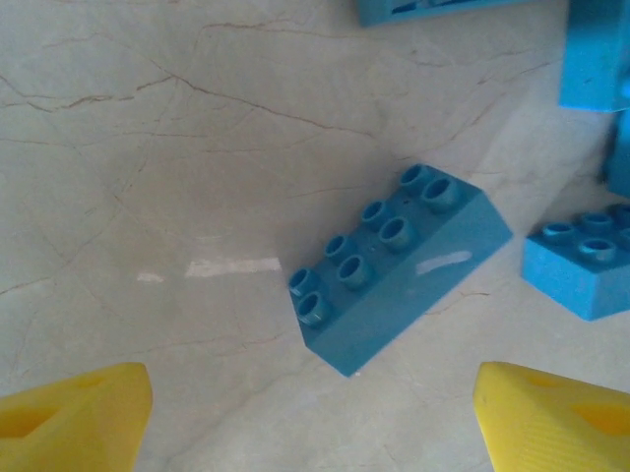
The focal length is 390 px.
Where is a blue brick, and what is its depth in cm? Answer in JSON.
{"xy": [596, 86], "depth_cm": 11.4}
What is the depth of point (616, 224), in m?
0.142
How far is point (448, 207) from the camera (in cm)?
10.3
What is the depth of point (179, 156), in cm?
11.0
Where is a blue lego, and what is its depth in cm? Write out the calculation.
Pixel: (418, 240)
Endpoints: (303, 338), (476, 188)
Span in the image = √((476 − 303)² + (338 − 188)²) = 229 px
True span ≈ 6.2 cm
Distance = focal length × true span ÷ span in the image = 390 × 6.2 ÷ 229 = 10.6 cm
